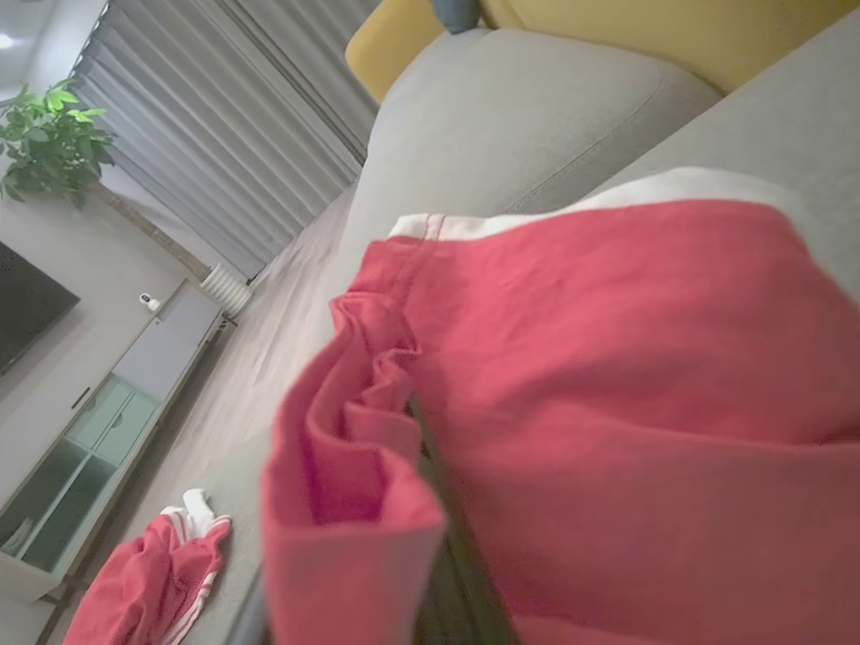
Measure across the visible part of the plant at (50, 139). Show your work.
Physical span: about 68.6 cm
Edges: (49, 192), (53, 85)
Span in the image = sqrt((53 - 49)^2 + (192 - 85)^2) = 107 px
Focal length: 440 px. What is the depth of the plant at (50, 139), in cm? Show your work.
Depth = focal length * physical span / span in the image = 440 * 68.6 / 107 = 282.1 cm
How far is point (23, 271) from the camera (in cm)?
250.1
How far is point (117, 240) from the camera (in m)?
3.276
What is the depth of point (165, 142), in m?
3.520
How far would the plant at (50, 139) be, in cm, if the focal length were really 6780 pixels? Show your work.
Depth = focal length * physical span / span in the image = 6780 * 68.6 / 107 = 4346.8 cm
